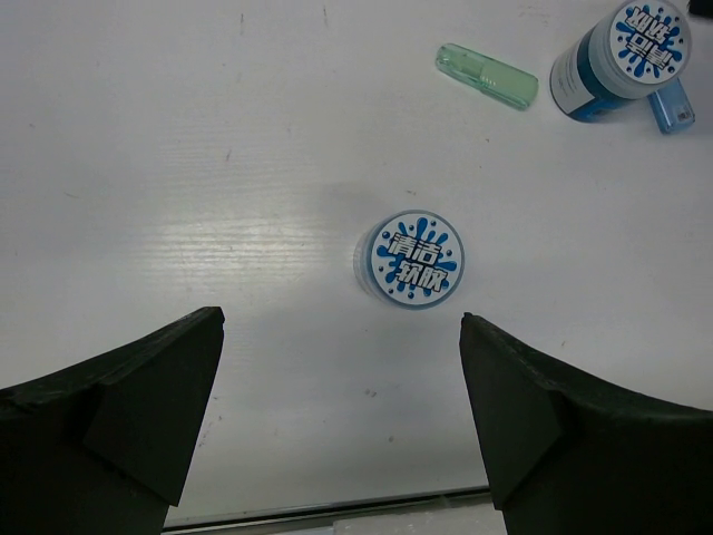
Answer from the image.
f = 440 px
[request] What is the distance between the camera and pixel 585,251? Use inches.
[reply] Roughly 14 in from the viewpoint.
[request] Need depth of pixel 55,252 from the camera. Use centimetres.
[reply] It's 31 cm away.
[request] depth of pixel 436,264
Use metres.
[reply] The depth is 0.28 m.
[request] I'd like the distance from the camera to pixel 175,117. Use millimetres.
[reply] Depth: 325 mm.
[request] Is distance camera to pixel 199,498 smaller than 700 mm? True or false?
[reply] true
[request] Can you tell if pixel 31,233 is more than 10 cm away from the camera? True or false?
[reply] true
